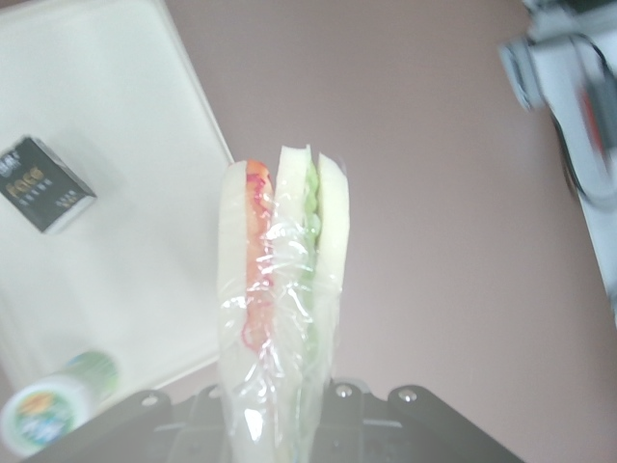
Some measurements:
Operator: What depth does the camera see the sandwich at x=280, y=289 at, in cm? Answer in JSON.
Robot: {"value_cm": 12.3}
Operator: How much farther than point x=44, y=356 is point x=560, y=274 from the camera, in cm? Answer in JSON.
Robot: {"value_cm": 8.9}
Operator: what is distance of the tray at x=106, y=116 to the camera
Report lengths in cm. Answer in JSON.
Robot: {"value_cm": 36.3}
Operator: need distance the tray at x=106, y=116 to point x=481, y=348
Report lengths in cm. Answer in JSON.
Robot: {"value_cm": 47.2}
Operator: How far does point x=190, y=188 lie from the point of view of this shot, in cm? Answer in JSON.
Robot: {"value_cm": 37.4}
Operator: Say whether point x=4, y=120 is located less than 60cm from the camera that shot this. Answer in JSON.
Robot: {"value": true}
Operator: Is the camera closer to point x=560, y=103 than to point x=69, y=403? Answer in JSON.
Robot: {"value": false}
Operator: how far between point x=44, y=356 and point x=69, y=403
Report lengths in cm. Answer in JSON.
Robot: {"value_cm": 10.1}
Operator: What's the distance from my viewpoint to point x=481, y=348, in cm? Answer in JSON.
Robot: {"value_cm": 42.4}
